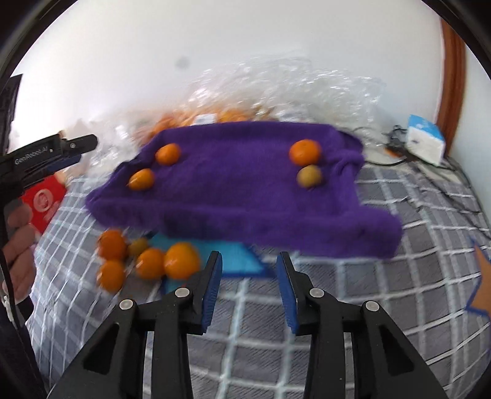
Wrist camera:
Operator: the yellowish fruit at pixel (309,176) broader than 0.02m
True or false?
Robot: true
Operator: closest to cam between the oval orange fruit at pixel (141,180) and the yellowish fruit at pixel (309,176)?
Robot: The yellowish fruit, it seems.
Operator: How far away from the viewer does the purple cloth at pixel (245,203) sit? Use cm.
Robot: Depth: 21.5cm.
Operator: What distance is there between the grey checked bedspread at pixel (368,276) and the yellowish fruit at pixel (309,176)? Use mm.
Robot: The distance is about 127mm.
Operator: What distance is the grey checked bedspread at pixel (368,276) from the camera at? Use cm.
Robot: 14.0cm or so.
